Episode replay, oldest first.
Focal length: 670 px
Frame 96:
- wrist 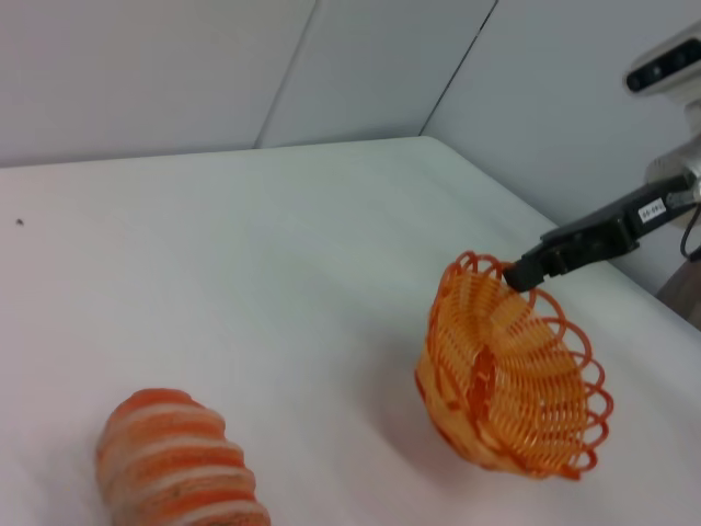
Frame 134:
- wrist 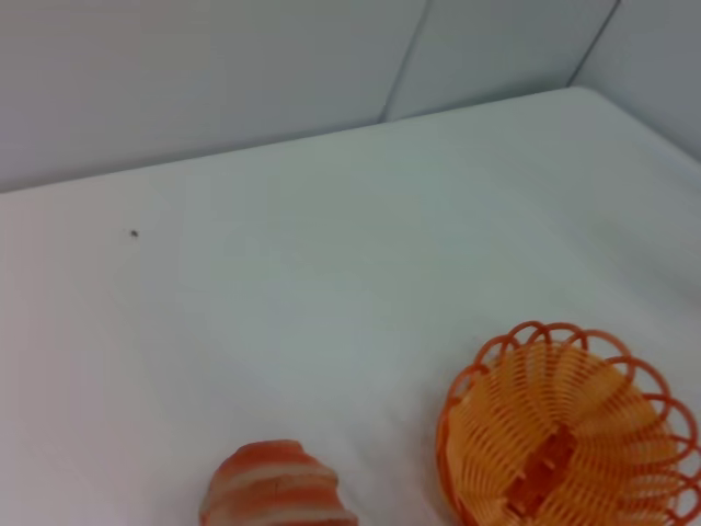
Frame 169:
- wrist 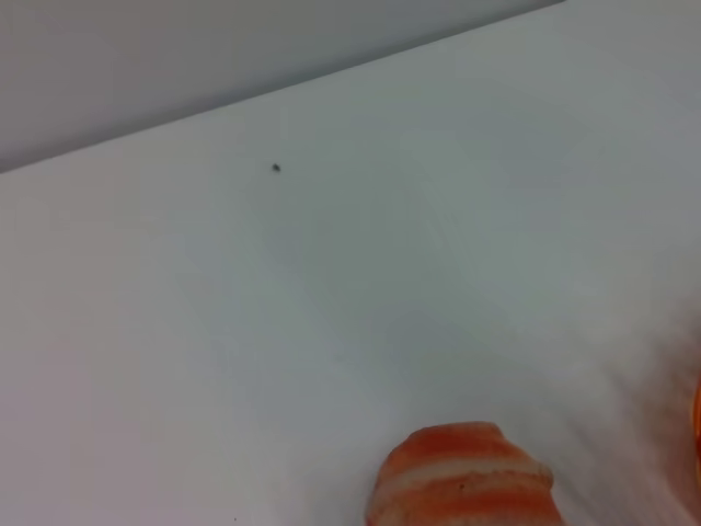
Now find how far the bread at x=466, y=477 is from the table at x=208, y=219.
17.3 centimeters
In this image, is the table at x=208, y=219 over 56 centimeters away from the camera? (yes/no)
no
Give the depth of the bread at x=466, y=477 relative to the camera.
20.5 centimeters
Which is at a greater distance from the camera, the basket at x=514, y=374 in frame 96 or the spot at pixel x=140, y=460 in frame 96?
the basket at x=514, y=374 in frame 96
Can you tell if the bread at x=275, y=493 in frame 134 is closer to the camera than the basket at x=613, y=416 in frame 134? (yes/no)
yes
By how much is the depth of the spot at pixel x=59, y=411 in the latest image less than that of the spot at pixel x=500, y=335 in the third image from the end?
22.7 centimeters
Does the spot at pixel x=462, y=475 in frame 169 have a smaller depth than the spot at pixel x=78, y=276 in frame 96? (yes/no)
yes
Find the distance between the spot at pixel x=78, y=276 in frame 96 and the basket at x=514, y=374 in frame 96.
29.2 centimeters
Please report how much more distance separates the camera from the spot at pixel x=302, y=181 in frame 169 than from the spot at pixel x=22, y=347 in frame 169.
7.6 centimeters
